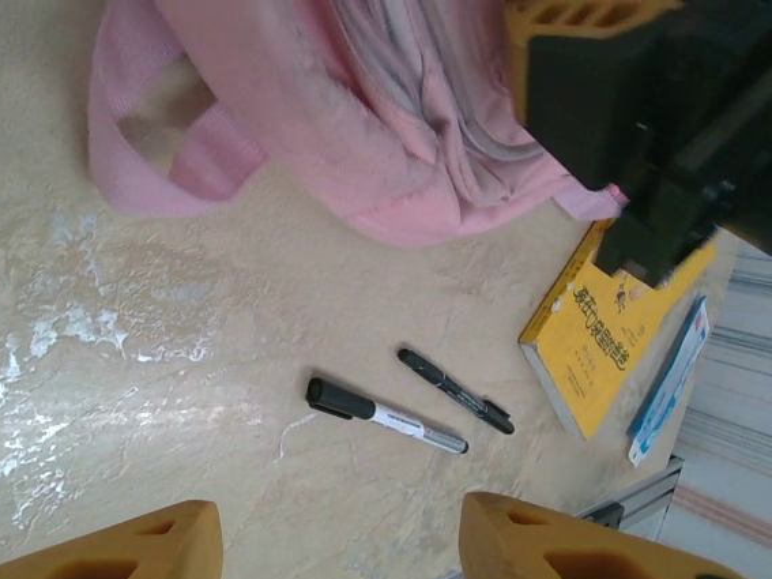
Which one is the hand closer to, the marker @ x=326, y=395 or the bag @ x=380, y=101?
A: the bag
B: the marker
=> A
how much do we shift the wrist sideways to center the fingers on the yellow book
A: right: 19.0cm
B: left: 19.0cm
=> A
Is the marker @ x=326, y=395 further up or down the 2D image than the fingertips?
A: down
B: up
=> B
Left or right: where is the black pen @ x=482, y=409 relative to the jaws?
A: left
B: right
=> B
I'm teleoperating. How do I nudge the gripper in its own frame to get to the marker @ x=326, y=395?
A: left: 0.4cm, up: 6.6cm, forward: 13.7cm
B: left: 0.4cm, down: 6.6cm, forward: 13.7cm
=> B
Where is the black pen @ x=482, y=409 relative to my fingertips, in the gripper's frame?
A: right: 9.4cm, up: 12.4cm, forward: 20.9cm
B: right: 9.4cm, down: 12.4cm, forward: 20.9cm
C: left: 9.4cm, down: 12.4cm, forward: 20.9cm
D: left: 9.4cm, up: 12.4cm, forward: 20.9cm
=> B
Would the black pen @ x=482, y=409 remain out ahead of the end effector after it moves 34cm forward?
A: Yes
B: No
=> B
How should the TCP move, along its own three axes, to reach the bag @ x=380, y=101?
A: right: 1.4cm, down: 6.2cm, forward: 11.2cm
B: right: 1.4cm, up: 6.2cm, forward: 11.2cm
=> B
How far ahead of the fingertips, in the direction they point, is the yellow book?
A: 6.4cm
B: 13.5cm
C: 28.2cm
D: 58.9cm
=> C
